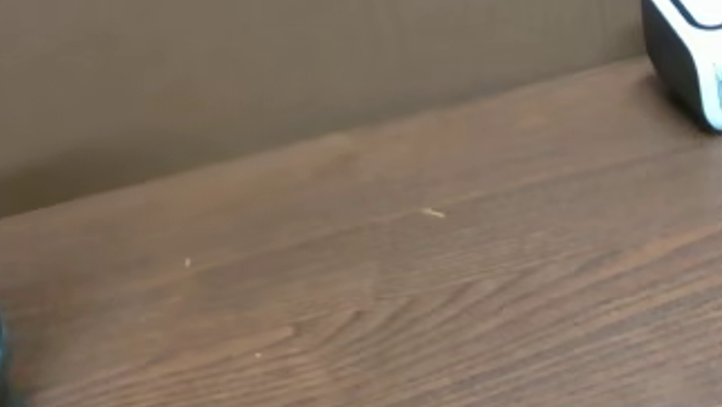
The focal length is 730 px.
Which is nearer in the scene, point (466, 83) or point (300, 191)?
point (300, 191)

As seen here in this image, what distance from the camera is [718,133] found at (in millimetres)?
453

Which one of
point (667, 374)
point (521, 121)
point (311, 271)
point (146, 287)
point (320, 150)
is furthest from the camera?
point (320, 150)

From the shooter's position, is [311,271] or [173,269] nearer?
[311,271]

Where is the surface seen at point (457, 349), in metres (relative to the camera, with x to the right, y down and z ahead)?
(0.048, 0.072, 0.356)

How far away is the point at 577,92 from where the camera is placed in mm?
566

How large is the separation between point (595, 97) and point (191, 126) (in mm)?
344

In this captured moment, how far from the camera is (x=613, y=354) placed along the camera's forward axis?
0.323 metres

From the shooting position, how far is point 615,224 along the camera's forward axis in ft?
1.327

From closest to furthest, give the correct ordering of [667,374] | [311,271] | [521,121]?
[667,374] < [311,271] < [521,121]

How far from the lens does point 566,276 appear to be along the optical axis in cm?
37.9

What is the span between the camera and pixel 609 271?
37.2 centimetres

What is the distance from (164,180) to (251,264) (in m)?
0.200

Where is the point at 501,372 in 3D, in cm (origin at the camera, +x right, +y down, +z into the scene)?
(6.6, 7.9, 33.5)

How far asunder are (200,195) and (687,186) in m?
0.369

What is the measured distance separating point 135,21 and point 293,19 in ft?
0.419

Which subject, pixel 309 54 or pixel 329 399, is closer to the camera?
pixel 329 399

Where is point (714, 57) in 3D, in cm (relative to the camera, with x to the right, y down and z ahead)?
(21.7, -9.0, 42.5)

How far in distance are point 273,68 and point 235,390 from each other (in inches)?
12.50

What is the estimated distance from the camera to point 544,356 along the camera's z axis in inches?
13.19

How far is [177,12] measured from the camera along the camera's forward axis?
1.968 ft

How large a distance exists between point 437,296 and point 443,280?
1.4cm

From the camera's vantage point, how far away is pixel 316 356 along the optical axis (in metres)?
0.385
